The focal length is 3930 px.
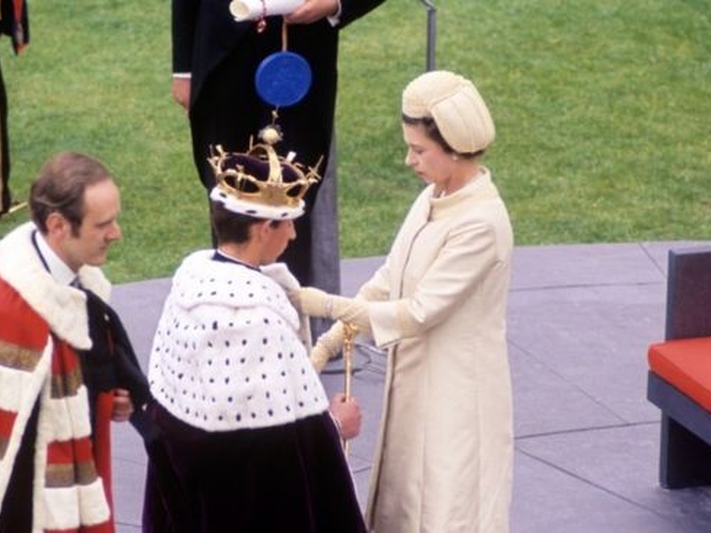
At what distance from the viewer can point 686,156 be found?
22.7 metres

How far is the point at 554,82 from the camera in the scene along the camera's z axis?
84.0 ft

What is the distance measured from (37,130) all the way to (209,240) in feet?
13.1

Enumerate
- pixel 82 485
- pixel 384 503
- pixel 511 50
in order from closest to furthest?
pixel 82 485 → pixel 384 503 → pixel 511 50

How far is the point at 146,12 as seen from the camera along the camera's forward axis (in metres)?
29.1

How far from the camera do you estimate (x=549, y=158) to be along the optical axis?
2264 centimetres

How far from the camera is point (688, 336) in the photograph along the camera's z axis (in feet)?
44.4

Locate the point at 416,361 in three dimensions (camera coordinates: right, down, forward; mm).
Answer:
(173, 268, 11127)

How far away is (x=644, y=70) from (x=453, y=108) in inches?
611

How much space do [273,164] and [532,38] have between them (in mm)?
17429

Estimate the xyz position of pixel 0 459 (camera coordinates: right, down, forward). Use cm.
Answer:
(-85, 46, 937)

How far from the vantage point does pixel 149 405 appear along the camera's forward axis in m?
10.2

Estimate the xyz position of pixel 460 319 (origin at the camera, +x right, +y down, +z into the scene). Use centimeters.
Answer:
(29, 15, 1092)

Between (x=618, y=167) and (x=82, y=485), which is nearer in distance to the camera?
(x=82, y=485)

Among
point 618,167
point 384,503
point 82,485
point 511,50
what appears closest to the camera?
point 82,485

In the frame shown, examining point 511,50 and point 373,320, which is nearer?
point 373,320

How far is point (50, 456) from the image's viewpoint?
950 centimetres

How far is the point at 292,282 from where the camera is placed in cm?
1076

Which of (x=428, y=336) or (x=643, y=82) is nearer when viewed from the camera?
(x=428, y=336)

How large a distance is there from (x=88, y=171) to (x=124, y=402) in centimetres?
92

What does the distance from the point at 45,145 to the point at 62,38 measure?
485cm

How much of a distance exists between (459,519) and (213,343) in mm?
1639

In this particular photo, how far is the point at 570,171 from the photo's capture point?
22169 millimetres
